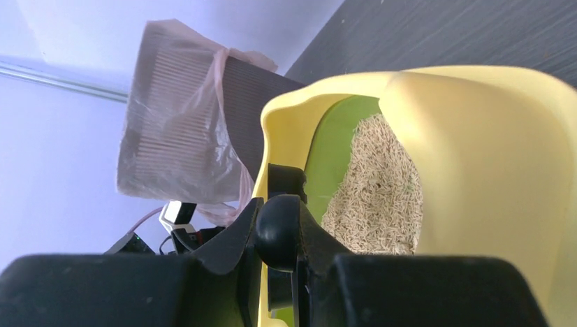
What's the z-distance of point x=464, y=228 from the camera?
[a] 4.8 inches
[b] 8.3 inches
a
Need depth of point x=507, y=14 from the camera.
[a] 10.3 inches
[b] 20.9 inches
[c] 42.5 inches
a
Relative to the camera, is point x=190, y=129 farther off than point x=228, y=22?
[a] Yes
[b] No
b
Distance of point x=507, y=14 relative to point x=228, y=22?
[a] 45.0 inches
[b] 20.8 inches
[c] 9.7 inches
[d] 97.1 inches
b
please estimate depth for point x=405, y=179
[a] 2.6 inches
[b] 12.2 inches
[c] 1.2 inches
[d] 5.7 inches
b
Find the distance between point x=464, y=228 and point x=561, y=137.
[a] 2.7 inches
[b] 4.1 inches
a
